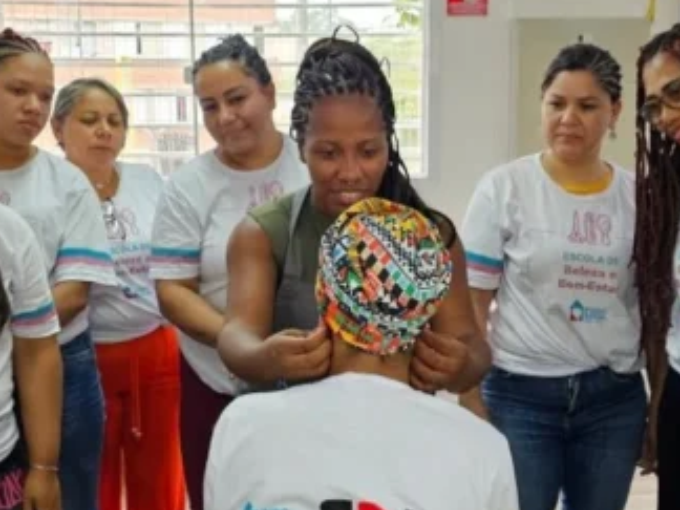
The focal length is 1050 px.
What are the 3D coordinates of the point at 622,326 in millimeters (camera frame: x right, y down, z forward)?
(584, 148, 2144)

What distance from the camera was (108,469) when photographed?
8.72 feet

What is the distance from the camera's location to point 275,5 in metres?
4.20

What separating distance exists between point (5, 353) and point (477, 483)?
37.7 inches

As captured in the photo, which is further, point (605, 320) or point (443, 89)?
point (443, 89)

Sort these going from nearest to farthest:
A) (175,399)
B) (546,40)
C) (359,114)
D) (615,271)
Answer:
(359,114), (615,271), (175,399), (546,40)

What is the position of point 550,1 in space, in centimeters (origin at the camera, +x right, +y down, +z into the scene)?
(85, -102, 419)

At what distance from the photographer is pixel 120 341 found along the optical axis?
2620 mm

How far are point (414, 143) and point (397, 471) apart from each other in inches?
127

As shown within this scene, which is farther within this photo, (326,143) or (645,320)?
(645,320)

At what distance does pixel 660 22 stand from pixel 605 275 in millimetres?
2489

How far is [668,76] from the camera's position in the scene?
203cm

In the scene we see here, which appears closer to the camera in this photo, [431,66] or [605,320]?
[605,320]

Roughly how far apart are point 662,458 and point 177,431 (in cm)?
126

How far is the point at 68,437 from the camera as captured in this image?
2264 mm

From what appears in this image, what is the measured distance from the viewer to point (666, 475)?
2104 millimetres

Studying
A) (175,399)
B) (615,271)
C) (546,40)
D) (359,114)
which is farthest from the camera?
(546,40)

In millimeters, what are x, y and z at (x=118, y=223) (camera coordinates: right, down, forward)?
(-583, -82, 2782)

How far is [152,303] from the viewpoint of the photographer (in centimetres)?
267

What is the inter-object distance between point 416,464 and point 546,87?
1.27 meters

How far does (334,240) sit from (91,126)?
5.63 feet

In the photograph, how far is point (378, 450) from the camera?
1222 mm

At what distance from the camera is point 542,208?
2187mm
